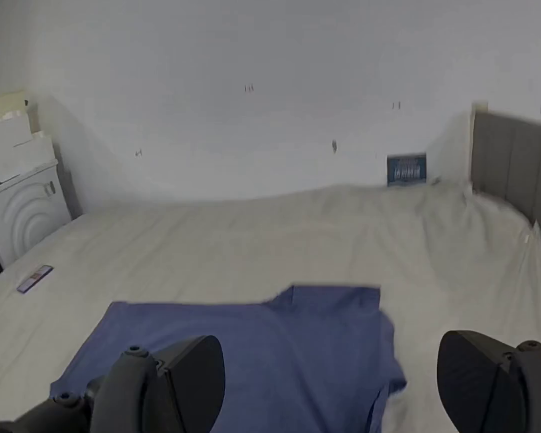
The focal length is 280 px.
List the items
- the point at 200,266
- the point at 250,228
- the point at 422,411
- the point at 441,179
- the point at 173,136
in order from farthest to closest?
the point at 173,136, the point at 441,179, the point at 250,228, the point at 200,266, the point at 422,411

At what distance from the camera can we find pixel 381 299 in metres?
0.515

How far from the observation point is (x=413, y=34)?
2.919ft

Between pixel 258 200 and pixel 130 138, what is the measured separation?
2.562ft

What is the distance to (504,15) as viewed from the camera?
0.721 m

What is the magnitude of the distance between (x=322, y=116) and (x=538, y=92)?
1.049 m

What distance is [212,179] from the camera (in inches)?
52.94

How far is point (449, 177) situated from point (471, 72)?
1.602 ft

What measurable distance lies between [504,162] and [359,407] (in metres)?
0.823

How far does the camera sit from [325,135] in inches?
45.32

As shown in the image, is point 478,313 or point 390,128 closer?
point 478,313

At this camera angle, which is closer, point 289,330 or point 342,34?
point 289,330

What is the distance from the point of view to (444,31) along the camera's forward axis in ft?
2.773

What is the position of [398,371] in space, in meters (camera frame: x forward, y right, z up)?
(0.347, 0.175, -0.231)

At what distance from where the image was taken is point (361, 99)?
1.056m

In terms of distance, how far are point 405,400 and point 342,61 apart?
113.4 cm

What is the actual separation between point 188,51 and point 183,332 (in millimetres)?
1140

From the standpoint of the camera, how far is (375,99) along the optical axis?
3.415 ft

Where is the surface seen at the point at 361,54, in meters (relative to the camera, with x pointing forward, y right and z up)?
(0.981, 0.337, 0.657)

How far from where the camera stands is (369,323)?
45.3 cm

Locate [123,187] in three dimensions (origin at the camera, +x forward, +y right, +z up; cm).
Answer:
(149.4, -83.9, 15.0)

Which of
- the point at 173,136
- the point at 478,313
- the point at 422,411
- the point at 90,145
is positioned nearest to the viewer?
the point at 422,411

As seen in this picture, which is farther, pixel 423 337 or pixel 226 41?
pixel 226 41
